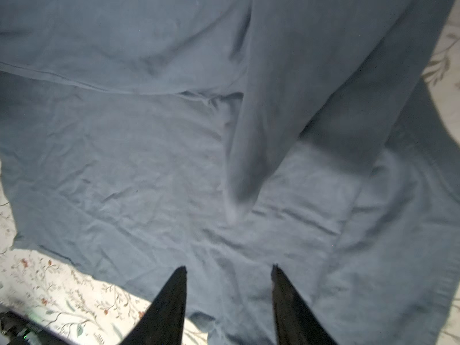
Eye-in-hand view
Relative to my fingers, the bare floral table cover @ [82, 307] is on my left.
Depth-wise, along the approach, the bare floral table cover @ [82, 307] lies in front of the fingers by 0.133 m.
